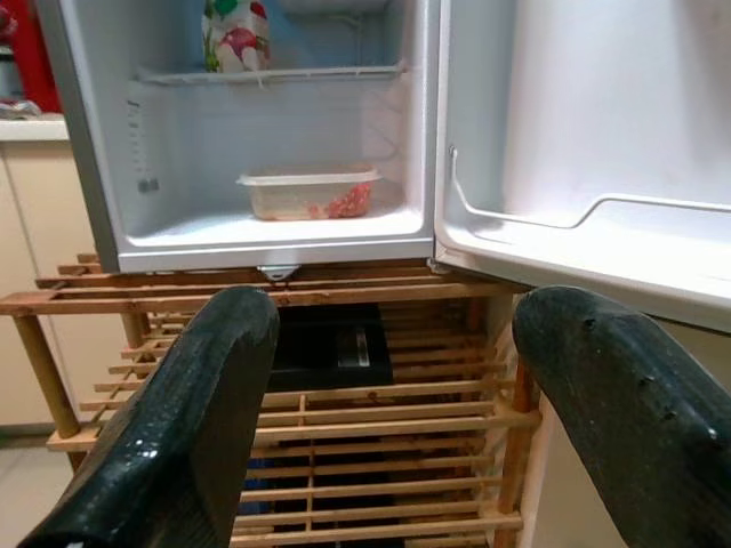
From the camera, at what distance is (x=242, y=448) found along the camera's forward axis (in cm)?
7.7

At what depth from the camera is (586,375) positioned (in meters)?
0.078

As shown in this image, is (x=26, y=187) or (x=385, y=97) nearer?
(x=385, y=97)

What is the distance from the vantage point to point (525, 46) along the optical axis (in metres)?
0.357

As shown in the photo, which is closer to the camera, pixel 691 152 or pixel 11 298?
pixel 691 152

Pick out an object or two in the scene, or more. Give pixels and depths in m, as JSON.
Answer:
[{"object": "juice carton", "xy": [233, 33], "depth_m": 0.535}, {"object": "slatted wooden rack", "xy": [308, 421], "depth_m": 0.569}]

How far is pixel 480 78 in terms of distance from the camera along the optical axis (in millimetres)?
357

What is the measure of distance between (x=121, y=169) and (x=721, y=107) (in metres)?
0.547

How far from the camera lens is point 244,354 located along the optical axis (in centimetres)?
7.7

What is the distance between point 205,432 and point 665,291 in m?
0.294

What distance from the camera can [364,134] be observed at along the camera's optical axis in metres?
0.668

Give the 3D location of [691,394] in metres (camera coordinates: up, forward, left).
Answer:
(-0.016, 0.060, -0.043)

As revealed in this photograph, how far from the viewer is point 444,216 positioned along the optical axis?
376mm

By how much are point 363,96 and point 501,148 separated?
1.051 ft

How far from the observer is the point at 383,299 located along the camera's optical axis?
0.474 metres

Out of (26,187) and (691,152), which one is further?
(26,187)

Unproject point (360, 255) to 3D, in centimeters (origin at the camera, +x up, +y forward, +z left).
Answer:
(1.7, 51.9, 0.6)
